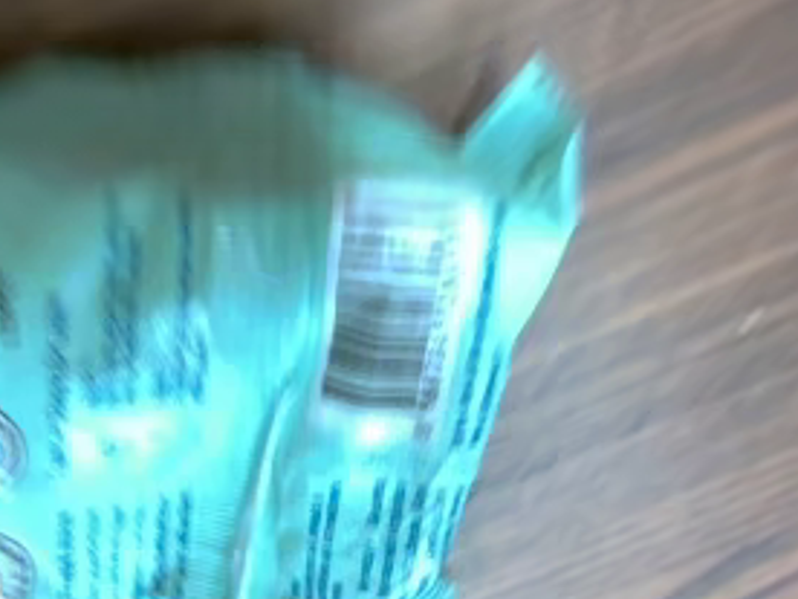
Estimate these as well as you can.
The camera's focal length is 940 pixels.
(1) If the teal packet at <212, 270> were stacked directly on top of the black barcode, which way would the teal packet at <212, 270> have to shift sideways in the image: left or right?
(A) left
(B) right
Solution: B
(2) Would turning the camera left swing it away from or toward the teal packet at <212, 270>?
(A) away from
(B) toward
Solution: B
